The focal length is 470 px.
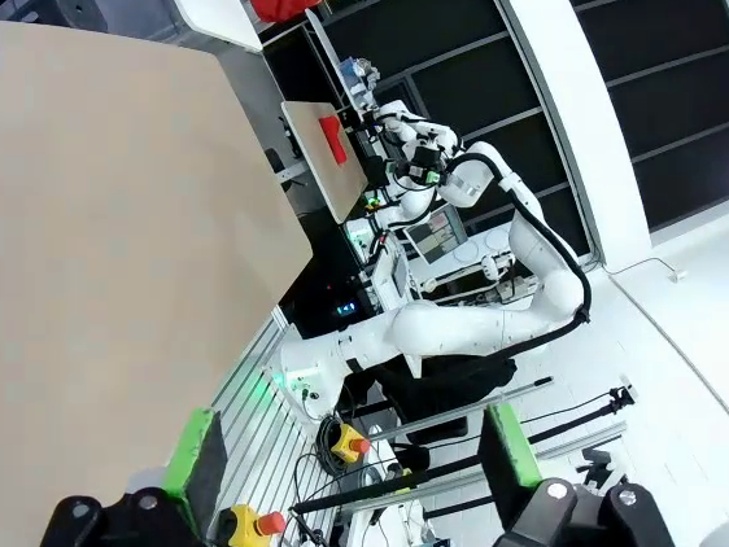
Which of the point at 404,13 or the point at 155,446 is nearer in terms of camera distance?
the point at 155,446

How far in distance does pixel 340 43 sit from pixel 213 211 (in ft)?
14.172

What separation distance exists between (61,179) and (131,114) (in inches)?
9.08

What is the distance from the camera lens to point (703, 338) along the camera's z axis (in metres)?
2.926

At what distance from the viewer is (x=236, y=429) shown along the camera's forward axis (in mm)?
861

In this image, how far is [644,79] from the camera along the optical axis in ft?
13.203

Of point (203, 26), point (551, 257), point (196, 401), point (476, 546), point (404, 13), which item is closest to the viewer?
point (196, 401)

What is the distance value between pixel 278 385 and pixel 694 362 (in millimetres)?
3121

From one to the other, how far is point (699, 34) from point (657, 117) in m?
1.182

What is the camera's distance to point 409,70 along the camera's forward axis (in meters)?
4.510

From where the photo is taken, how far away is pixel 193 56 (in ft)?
3.116

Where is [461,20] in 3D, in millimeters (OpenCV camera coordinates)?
(997, -2605, 4290)

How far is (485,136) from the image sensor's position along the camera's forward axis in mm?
4742

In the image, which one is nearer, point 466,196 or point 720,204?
point 466,196

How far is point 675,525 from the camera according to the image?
1778 mm

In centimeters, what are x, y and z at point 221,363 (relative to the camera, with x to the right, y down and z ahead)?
(-21.1, 13.2, 66.2)

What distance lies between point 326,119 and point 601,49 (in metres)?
3.322

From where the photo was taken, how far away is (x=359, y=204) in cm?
266.5

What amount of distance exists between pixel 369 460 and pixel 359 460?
3.6cm

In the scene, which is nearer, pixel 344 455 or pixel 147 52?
pixel 147 52

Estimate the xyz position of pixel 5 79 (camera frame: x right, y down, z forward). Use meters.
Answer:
(-0.426, -0.236, 0.410)

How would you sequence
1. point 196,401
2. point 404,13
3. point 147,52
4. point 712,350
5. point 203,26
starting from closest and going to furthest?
point 196,401 < point 147,52 < point 203,26 < point 712,350 < point 404,13

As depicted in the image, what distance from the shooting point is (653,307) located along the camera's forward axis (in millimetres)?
3698
